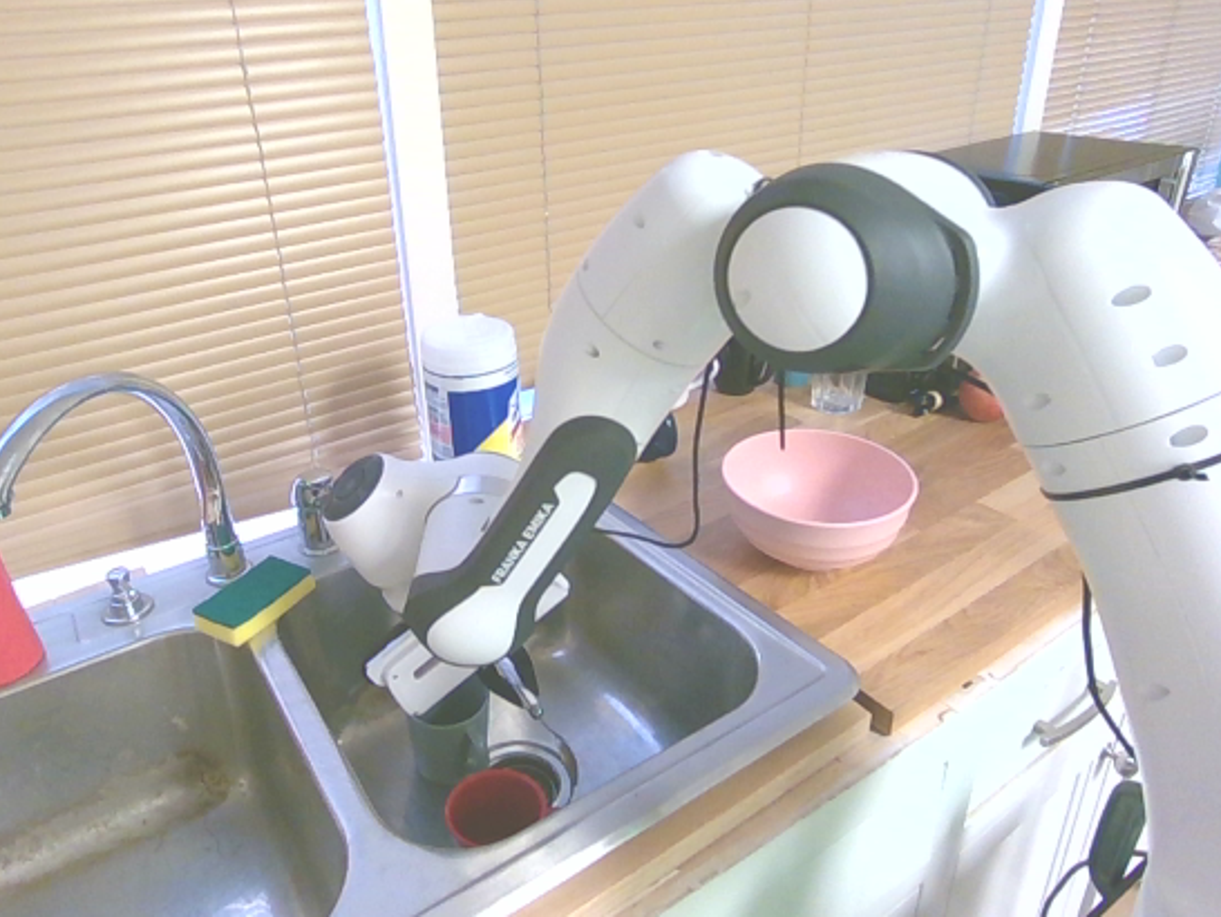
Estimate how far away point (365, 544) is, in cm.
73.1
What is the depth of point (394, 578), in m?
0.75
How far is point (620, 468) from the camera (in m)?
0.57
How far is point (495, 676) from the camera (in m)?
0.89
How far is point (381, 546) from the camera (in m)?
0.73
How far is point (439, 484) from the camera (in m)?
0.73
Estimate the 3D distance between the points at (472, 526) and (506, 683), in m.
0.29
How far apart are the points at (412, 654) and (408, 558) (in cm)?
13.0
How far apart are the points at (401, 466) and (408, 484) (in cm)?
2.0
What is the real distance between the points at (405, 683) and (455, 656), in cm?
19.6
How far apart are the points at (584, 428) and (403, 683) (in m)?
0.39
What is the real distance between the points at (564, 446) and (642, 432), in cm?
5.5
